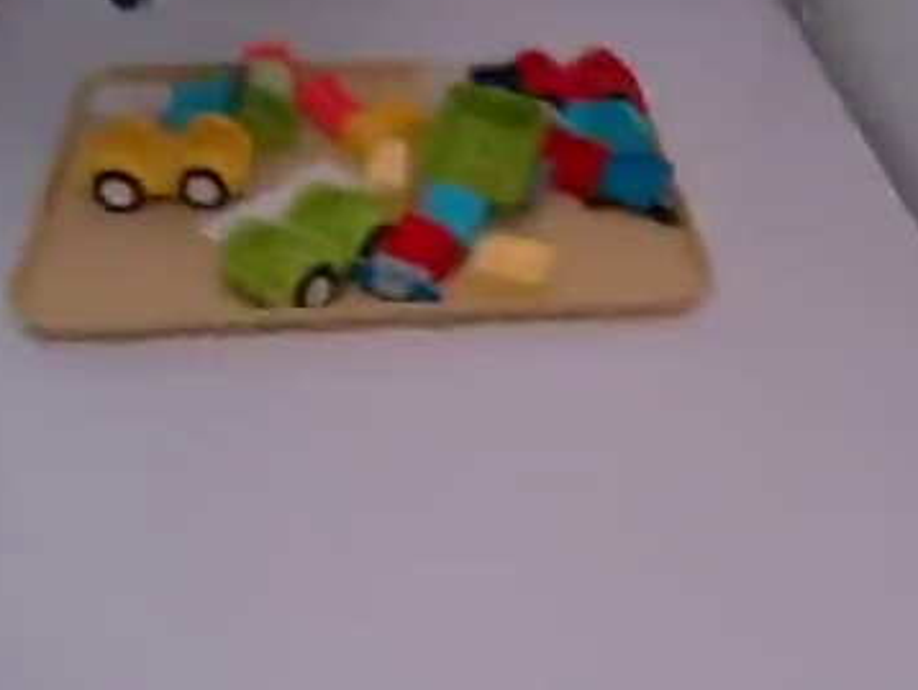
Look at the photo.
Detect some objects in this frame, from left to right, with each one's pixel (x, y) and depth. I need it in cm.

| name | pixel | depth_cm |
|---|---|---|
| wooden tray | [85, 270] | 54.8 |
| yellow toy car | [126, 162] | 57.6 |
| blue toy block | [206, 93] | 62.9 |
| green toy block | [273, 124] | 63.2 |
| green toy car | [308, 257] | 52.7 |
| red toy block | [319, 98] | 66.4 |
| yellow toy block | [388, 168] | 58.1 |
| yellow toy block | [393, 119] | 64.0 |
| red toy block | [424, 242] | 54.7 |
| blue toy block | [462, 211] | 57.0 |
| green toy block | [485, 139] | 59.6 |
| yellow toy block | [503, 260] | 55.3 |
| red toy block | [542, 75] | 67.7 |
| red toy block | [575, 162] | 61.7 |
| red toy block | [598, 73] | 68.7 |
| blue toy block | [619, 126] | 65.2 |
| blue toy block | [639, 183] | 61.0 |

